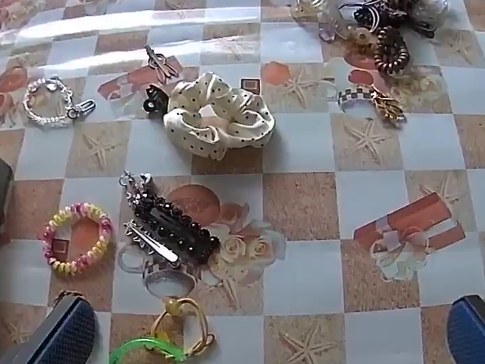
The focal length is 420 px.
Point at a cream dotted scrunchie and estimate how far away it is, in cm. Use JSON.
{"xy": [247, 124], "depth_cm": 38.6}
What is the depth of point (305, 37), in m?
0.45
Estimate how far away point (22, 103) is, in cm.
42.4
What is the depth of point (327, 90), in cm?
41.7
